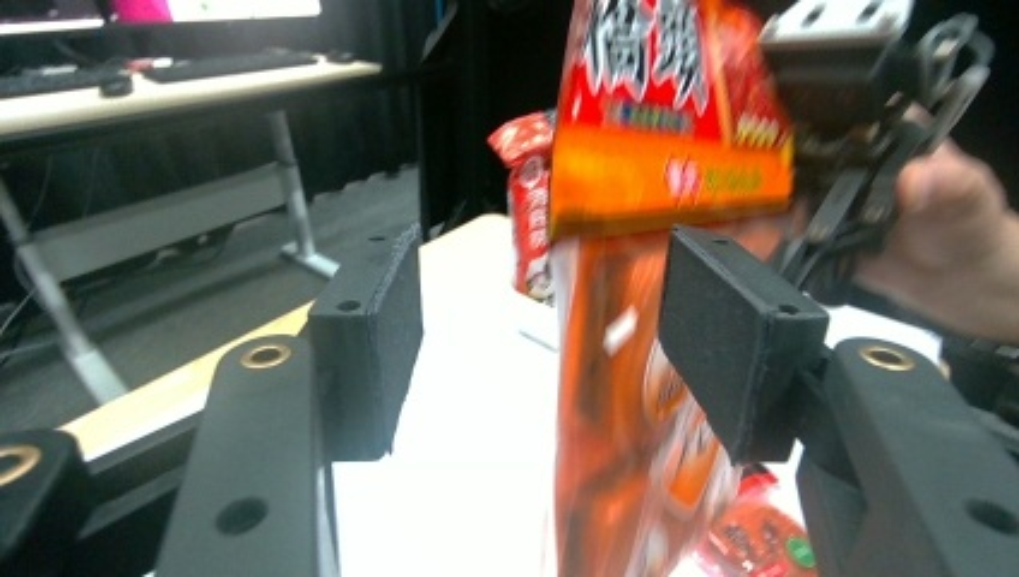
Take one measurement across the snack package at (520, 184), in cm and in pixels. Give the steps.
True size ≈ 15.6 cm
Opposite edges: (520, 119), (520, 292)
Apparent size = 292 − 119 = 173 px
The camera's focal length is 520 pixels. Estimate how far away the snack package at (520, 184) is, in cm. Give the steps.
Distance from the camera = focal length × true size / apparent size = 520 × 15.6 / 173 = 46.9 cm
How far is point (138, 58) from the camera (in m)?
1.476
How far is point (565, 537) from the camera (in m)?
0.170
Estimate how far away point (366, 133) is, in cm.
257.8
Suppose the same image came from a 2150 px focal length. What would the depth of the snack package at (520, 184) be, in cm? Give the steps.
Distance from the camera = focal length × true size / apparent size = 2150 × 15.6 / 173 = 193.9 cm
